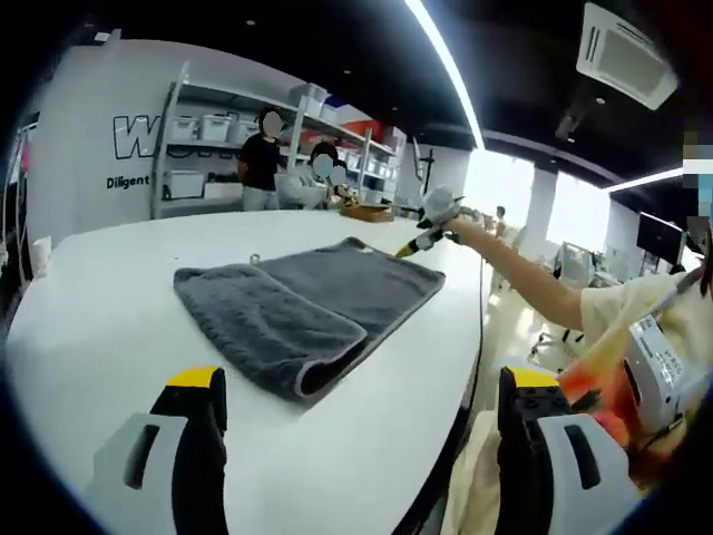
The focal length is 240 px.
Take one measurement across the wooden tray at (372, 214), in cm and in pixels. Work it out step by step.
Real size: about 35.8 cm
Endpoints: (341, 214), (393, 214)
Apparent size = 393 - 341 = 52 px
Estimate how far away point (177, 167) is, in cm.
181.8
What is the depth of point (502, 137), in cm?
397.1
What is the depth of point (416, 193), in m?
5.514
